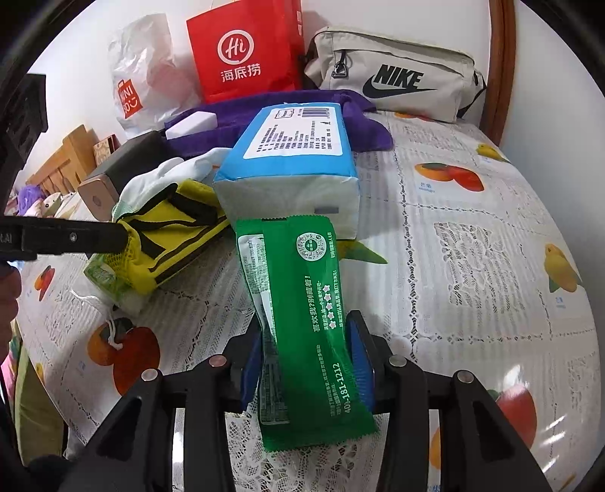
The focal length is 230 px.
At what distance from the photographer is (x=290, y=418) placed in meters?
0.084

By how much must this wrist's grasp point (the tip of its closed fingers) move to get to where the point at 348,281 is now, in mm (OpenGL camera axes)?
(24, 22, -11)

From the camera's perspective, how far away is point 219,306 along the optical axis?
135 millimetres

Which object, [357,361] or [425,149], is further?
[425,149]

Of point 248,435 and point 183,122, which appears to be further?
point 183,122

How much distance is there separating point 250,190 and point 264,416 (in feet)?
0.396

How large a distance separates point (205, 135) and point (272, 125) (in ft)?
0.449

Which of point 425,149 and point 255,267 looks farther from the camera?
point 425,149

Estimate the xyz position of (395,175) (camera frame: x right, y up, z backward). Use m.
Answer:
(0.088, 0.082, -0.212)

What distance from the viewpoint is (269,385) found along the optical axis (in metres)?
0.091

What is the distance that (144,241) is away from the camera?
127 millimetres

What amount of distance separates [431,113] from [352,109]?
20.6cm

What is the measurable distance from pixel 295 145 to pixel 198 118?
286 mm

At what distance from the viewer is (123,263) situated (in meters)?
0.110

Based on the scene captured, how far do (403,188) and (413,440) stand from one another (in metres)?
0.202

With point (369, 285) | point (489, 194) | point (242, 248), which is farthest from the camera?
point (489, 194)

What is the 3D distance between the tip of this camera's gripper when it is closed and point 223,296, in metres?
0.056

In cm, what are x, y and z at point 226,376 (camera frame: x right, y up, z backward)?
(-2.9, -4.2, -7.1)

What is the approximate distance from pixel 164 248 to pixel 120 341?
7.9 cm

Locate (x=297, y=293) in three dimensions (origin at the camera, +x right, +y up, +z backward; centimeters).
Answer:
(-0.4, -1.7, -10.7)

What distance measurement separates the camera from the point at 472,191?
192mm

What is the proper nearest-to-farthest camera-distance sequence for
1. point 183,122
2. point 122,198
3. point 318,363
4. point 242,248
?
point 318,363, point 242,248, point 122,198, point 183,122

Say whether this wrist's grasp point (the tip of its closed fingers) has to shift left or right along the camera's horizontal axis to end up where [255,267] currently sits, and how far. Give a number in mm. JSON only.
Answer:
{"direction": "left", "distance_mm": 26}

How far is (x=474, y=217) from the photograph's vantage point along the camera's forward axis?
0.553 feet

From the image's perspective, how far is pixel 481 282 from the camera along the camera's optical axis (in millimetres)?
129

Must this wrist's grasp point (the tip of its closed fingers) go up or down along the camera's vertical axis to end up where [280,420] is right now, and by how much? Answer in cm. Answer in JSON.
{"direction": "down", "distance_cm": 3.5}

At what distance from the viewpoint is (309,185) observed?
0.417ft
